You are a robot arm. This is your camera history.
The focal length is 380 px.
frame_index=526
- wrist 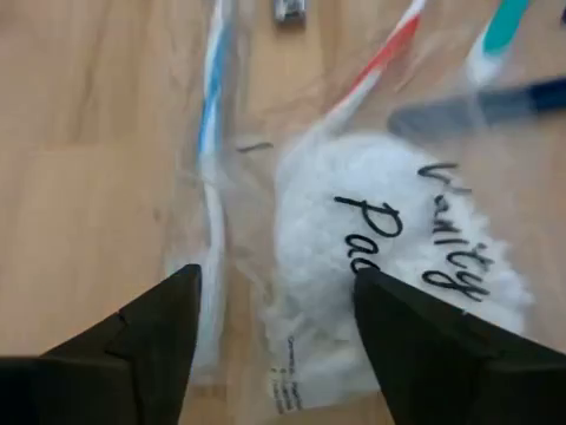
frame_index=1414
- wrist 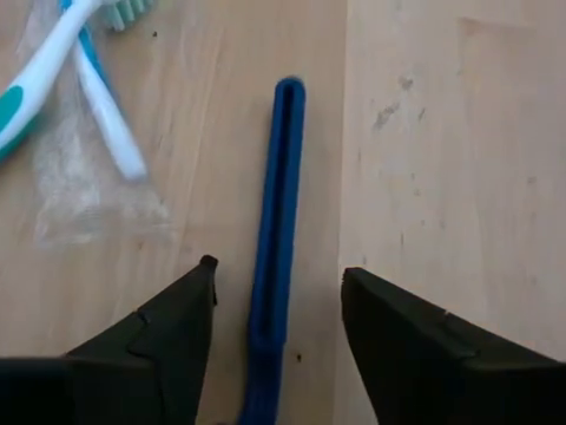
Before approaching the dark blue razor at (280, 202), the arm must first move 0.0 cm right and 2.4 cm up.
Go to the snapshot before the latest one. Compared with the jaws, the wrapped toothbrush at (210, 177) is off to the left.
